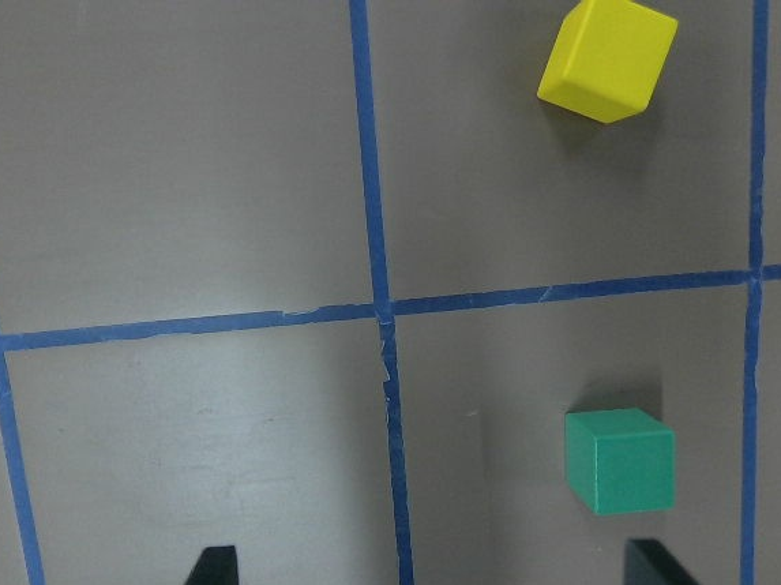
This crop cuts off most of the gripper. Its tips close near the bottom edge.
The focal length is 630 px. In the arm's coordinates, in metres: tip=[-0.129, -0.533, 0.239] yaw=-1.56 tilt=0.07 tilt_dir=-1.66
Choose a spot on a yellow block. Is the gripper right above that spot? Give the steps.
Yellow block: at (611, 48)
Spot straight below the gripper: (372, 375)
Gap right in the image ≈ 0.126 m
Gap up in the image ≈ 0.181 m
Image right, in the arm's axes = (cos(yaw), sin(yaw)) = (cos(-1.56), sin(-1.56)) = (0.011, -1.000)
Image up, in the arm's axes = (-sin(yaw), cos(yaw)) = (1.000, 0.011)
Move = gap right × image right + gap up × image up = 0.126 × (0.011, -1.000) + 0.181 × (1.000, 0.011) = (0.182, -0.124) m
Target = tip + move = (-0.129, -0.533) + (0.182, -0.124) = (0.053, -0.657) m
Distance to move = √(0.182² + (-0.124)²) = 0.220 m
Lined up (within 0.02 m)? 0.220 ≥ 0.02, so no
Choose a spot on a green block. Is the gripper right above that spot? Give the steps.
Green block: at (620, 460)
Spot straight below the gripper: (372, 375)
Gap right in the image ≈ 0.140 m
Gap up in the image ≈ -0.046 m
Image right, in the arm's axes = (cos(yaw), sin(yaw)) = (cos(-1.56), sin(-1.56)) = (0.011, -1.000)
Image up, in the arm's axes = (-sin(yaw), cos(yaw)) = (1.000, 0.011)
Move = gap right × image right + gap up × image up = 0.140 × (0.011, -1.000) + (-0.046) × (1.000, 0.011) = (-0.044, -0.141) m
Target = tip + move = (-0.129, -0.533) + (-0.044, -0.141) = (-0.173, -0.674) m
Distance to move = √((-0.044)² + (-0.141)²) = 0.148 m
Lined up (within 0.02 m)? 0.148 ≥ 0.02, so no
